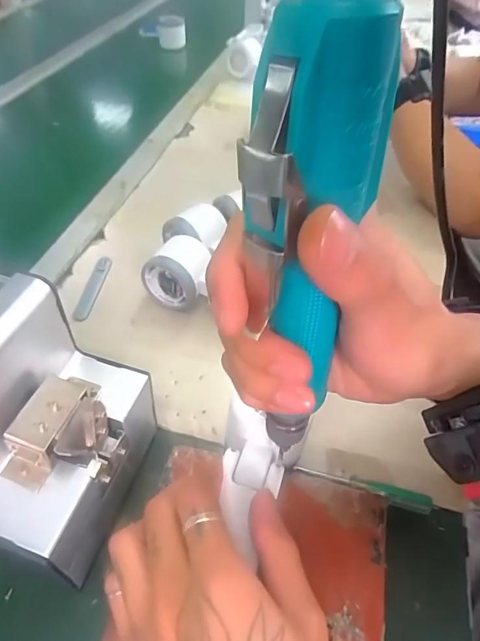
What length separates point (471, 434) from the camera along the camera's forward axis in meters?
0.223

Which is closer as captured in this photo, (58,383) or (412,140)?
(58,383)

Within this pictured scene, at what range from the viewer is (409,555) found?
1.025ft

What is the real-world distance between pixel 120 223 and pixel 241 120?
0.341m

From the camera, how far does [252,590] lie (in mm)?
179

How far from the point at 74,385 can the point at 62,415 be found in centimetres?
2.0

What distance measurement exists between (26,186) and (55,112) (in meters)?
0.209

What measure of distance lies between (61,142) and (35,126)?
2.80 inches

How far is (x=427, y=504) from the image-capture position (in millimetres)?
297

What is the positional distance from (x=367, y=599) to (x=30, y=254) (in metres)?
1.289

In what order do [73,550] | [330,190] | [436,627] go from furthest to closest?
[436,627] → [73,550] → [330,190]

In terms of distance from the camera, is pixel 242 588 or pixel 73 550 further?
pixel 73 550

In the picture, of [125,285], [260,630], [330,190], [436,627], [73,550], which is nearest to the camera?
[330,190]

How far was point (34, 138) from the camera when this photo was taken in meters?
1.129

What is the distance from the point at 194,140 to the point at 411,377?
1.978 ft

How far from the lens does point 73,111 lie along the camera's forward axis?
46.86 inches

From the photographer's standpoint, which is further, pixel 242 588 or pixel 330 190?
pixel 242 588

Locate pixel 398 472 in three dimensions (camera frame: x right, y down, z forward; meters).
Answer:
(0.121, 0.117, 0.326)

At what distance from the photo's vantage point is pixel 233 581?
178 mm

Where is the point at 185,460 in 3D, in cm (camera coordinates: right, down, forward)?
(-3.8, 9.6, 28.4)

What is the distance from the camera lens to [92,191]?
4.188 feet

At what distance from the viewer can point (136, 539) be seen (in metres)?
0.211

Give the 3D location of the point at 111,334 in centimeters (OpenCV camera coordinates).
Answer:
(-12.4, 1.4, 40.3)
